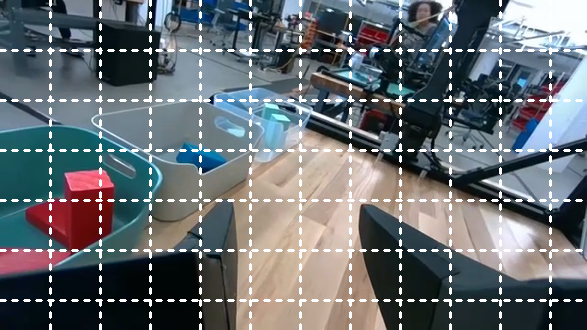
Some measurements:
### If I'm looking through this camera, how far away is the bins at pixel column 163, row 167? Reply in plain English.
Roughly 0.29 m.

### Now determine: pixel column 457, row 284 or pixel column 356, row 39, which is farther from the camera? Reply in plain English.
Pixel column 356, row 39 is deeper.

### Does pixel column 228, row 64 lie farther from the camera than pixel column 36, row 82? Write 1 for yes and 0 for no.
1

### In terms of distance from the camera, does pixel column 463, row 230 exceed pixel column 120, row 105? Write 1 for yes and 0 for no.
0

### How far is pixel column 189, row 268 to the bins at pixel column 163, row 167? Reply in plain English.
About 0.27 m, straight-line.

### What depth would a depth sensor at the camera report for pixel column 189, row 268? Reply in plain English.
It's roughly 0.04 m from the lens.

